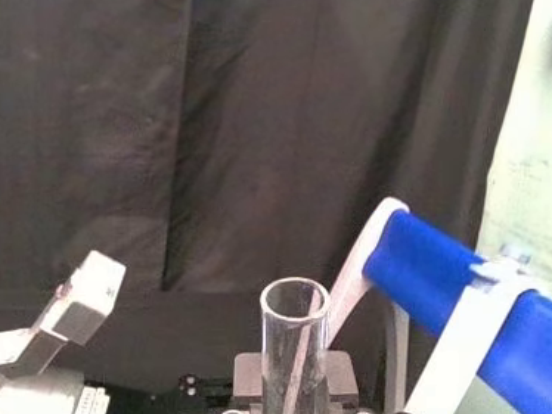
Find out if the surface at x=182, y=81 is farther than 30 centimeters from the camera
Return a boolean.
true
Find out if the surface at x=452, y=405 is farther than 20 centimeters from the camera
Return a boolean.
true
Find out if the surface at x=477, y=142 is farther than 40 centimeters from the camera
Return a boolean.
true
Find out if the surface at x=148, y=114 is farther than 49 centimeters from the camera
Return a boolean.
true
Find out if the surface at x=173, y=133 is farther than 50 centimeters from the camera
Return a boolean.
true
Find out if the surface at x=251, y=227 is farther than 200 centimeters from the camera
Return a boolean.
false
